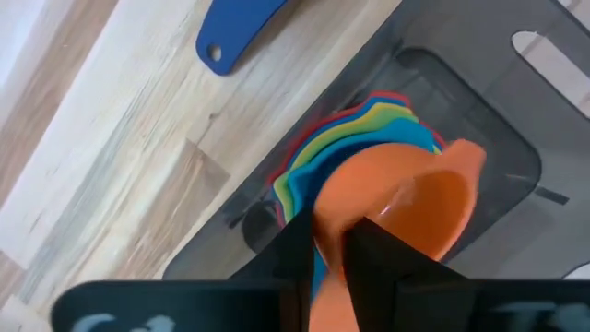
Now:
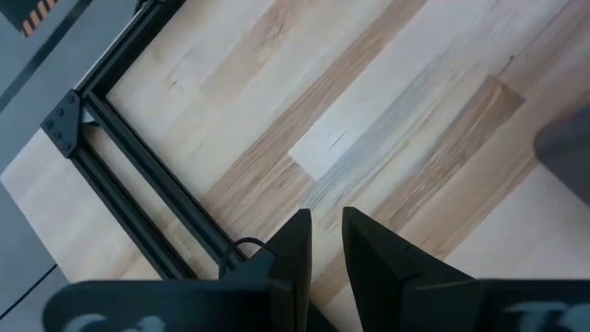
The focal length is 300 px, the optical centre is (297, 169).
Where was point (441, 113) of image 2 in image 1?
[139, 192]
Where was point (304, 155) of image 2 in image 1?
[4, 243]
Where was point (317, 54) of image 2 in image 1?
out of view
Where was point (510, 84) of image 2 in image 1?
[212, 153]
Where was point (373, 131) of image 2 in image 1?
[72, 213]
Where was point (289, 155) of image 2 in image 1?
out of view
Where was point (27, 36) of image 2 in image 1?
out of view
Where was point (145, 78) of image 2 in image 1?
out of view
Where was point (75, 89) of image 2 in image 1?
out of view
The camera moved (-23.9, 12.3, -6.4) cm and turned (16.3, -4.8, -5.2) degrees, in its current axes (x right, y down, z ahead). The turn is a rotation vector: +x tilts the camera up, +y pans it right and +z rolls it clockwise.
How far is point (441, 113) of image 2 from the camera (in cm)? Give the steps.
Match in image 1: (139, 192)
Lens distortion: small
With the camera's turn undone = (139, 192) rotated by (-16.3, 4.8, 5.2) degrees = (157, 265)
Disparity in x = 157 − 441 = -284 px
Pixels from centre = 157 − 297 = -140 px
Depth = (focal length × move right − pixels from centre × move ahead) / disparity = (300 × (-23.9) − (-140) × (-6.4)) / (-284) = (-7170 − 896) / (-284) = -8066 / (-284) = 28.4 cm
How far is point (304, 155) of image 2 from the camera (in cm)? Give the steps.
Match in image 1: (4, 243)
Lens distortion: small
With the camera's turn undone = (4, 243) rotated by (-16.3, 4.8, 5.2) degrees = (14, 305)
Disparity in x = 14 − 304 = -290 px
Pixels from centre = 14 − 297 = -283 px
Depth = (focal length × move right − pixels from centre × move ahead) / disparity = (300 × (-23.9) − (-283) × (-6.4)) / (-290) = (-7170 − 1811.2) / (-290) = -8981.2 / (-290) = 31.0 cm
